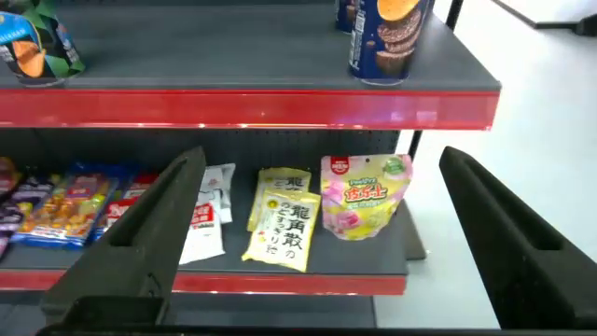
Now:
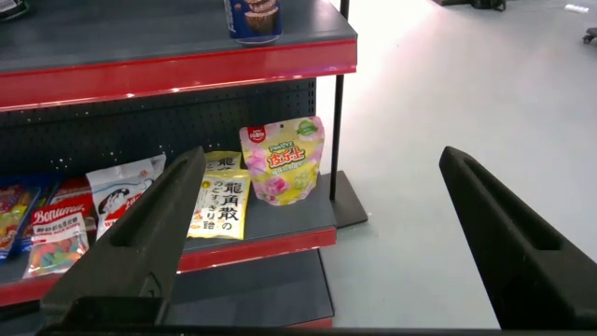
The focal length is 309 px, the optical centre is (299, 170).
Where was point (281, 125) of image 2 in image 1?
[367, 159]
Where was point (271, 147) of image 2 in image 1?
[352, 180]
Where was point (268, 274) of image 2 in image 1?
[314, 300]
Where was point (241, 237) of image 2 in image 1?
[303, 269]
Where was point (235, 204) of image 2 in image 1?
[301, 231]
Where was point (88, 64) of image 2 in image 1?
[198, 90]
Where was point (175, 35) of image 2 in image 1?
[287, 64]
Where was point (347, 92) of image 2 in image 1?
hidden
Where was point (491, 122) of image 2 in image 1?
[585, 170]
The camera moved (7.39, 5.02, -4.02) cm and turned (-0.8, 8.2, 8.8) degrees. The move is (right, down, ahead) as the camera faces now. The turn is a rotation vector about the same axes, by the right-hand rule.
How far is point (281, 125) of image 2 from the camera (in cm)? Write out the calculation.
Same point in image 1: (367, 159)
Lens distortion: small
With the camera's turn undone = (367, 159) rotated by (0.8, -8.2, -8.8) degrees = (319, 148)
Parallax in x = 319 − 281 = 38 px
Pixels from centre = 319 − 299 = 20 px
Depth = (focal length × move right − pixels from centre × move ahead) / parallax = (309 × 7.39 − 20 × (-4.02)) / 38 = (2283.51 − (-80.4)) / 38 = 2363.91 / 38 = 62.2 cm
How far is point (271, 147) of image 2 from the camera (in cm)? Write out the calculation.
Same point in image 1: (352, 180)
Lens distortion: small
With the camera's turn undone = (352, 180) rotated by (0.8, -8.2, -8.8) degrees = (308, 171)
Parallax in x = 308 − 271 = 37 px
Pixels from centre = 308 − 299 = 9 px
Depth = (focal length × move right − pixels from centre × move ahead) / parallax = (309 × 7.39 − 9 × (-4.02)) / 37 = (2283.51 − (-36.18)) / 37 = 2319.69 / 37 = 62.7 cm
